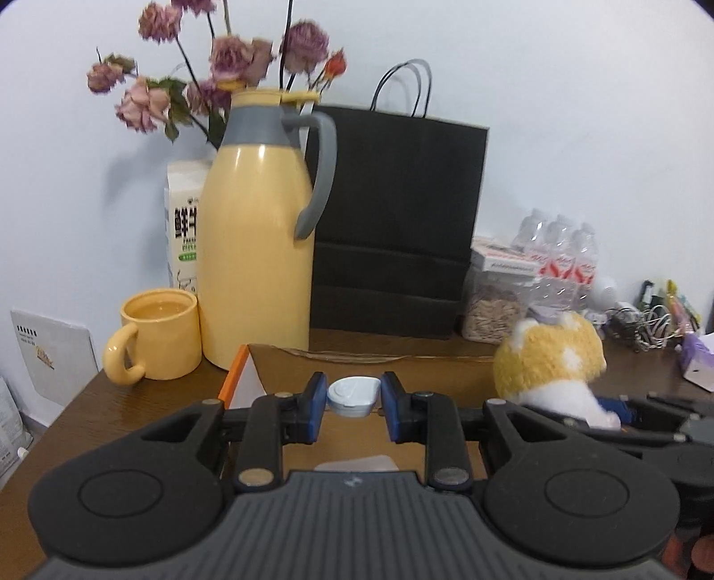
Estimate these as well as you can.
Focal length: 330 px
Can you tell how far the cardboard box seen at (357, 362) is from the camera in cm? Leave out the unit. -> 30.9
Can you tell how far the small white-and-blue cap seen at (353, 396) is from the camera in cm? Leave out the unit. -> 13.7
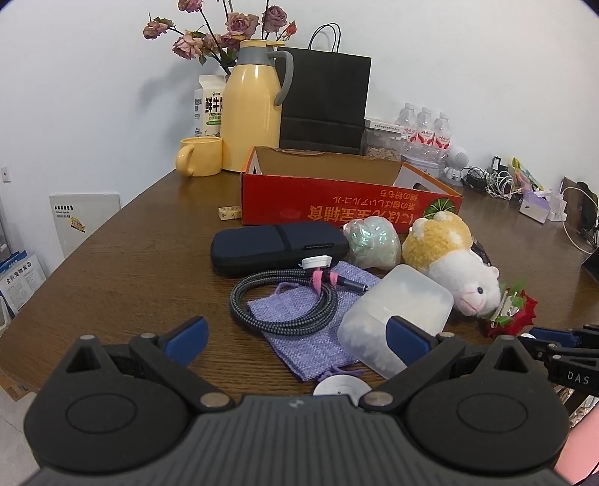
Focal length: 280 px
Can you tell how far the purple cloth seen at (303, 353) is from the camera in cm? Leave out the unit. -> 18.4
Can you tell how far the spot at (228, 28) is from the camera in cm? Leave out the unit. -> 47.8
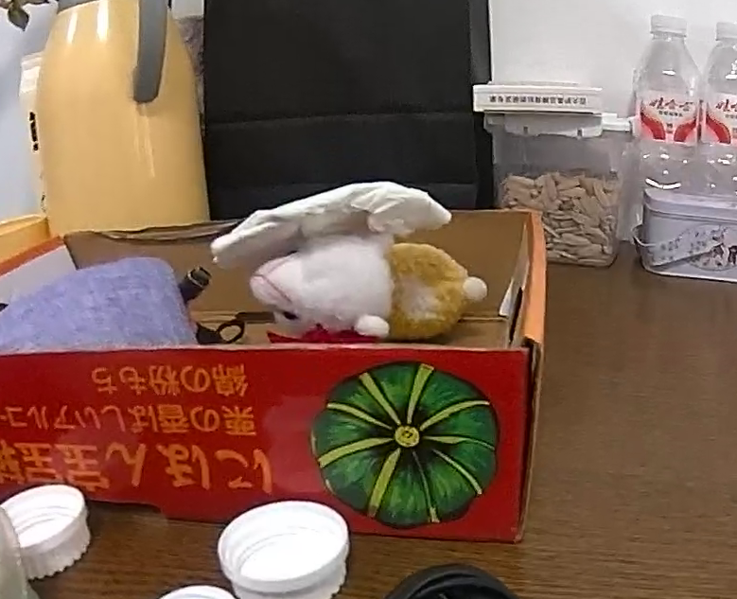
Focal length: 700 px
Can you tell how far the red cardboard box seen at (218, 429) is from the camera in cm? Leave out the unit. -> 22.6
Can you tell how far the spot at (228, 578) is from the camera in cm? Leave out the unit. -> 19.6
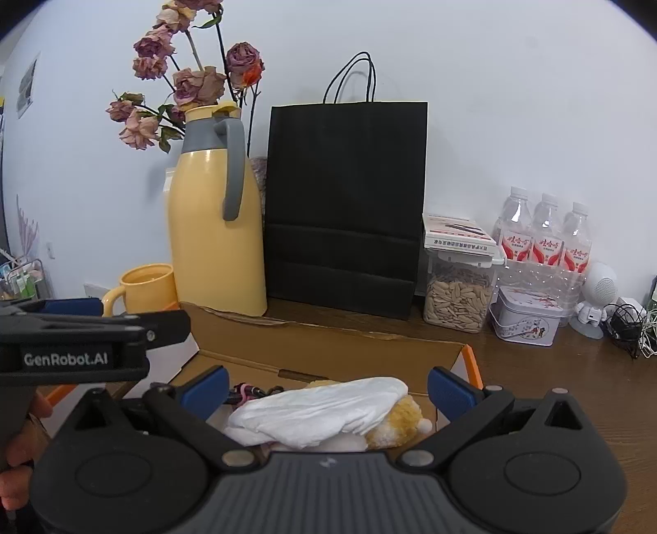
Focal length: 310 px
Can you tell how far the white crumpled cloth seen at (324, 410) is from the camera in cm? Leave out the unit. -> 15.0
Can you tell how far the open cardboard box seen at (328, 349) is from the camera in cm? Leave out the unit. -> 30.7
